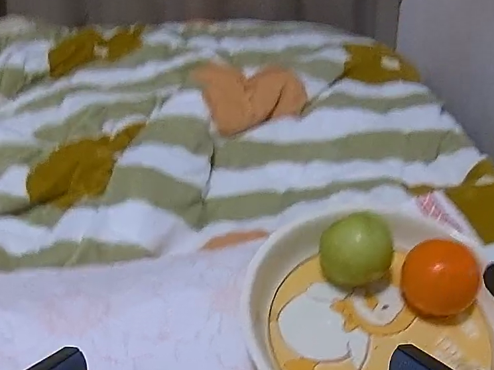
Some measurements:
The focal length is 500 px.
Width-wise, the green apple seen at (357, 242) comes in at 2 inches.
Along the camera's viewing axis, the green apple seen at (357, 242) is 13 inches out.
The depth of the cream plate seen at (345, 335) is 13 inches.
